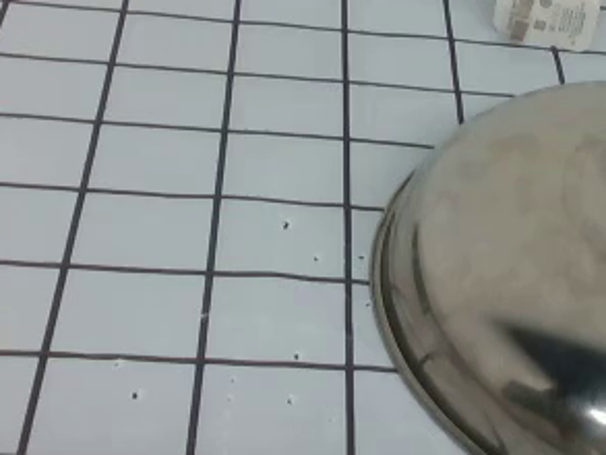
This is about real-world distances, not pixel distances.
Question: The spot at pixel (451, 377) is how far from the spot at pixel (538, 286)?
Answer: The distance is about 4.2 cm.

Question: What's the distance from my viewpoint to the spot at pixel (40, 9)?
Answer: Approximately 60.0 cm.

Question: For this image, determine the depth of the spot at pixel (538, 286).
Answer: Roughly 40.6 cm from the viewpoint.

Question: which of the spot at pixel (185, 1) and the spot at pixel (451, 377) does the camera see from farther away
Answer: The spot at pixel (185, 1) lies farther out.

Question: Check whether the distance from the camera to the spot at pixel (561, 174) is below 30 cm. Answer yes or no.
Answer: no

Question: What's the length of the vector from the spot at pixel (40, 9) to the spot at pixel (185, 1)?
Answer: Around 6.7 cm, point to point.

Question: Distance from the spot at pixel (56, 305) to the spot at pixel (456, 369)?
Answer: roughly 14.5 cm

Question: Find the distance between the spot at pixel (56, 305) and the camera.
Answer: About 45.6 cm from the camera.

